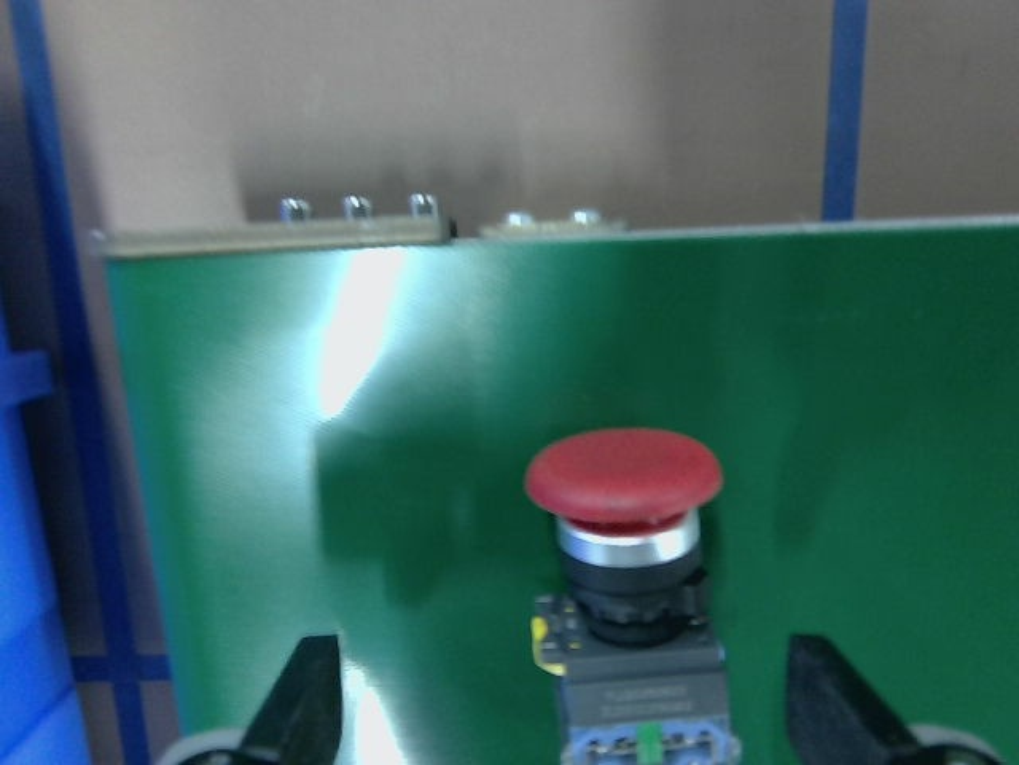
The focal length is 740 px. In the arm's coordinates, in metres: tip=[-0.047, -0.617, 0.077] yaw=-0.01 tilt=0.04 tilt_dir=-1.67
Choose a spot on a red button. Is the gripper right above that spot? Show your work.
Red button: pixel (621, 478)
Going straight down, the gripper lands at: (568, 633)
Error right in the picture ≈ 0.012 m
Error up in the picture ≈ 0.037 m
Picture right, in the arm's axes = (cos(yaw), sin(yaw)) = (cos(-0.01), sin(-0.01)) = (1.000, -0.010)
Picture up, in the arm's axes = (-sin(yaw), cos(yaw)) = (0.010, 1.000)
Move = error right · picture right + error up · picture up = 0.012 · (1.000, -0.010) + 0.037 · (0.010, 1.000) = (0.012, 0.037) m
Goal = tip + move = (-0.047, -0.617) + (0.012, 0.037) = (-0.035, -0.580) m
Distance to move = √(0.012² + 0.037²) = 0.039 m
Lined up (within 0.02 m)? 0.039 ≥ 0.02, so no
